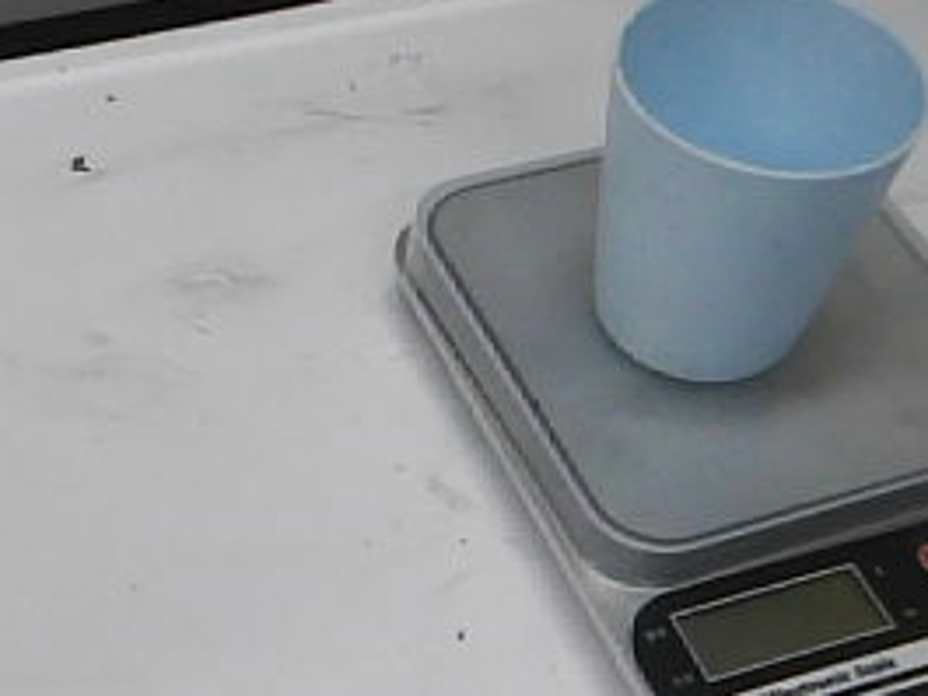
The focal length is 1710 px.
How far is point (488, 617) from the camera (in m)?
0.46
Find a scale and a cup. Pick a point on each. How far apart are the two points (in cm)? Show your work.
Scale: at (842, 561), depth ~ 44.6 cm
Cup: at (765, 113), depth ~ 44.5 cm
Offset in the image plane ~ 11.8 cm
Depth offset = 44.6 - 44.5 = 0.1 cm
Distance = sqrt(offset in the image plane**2 + depth offset**2) = sqrt(11.8**2 + 0.1**2) = 11.8 cm
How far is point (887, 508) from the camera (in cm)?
45.3
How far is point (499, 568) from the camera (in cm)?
46.6
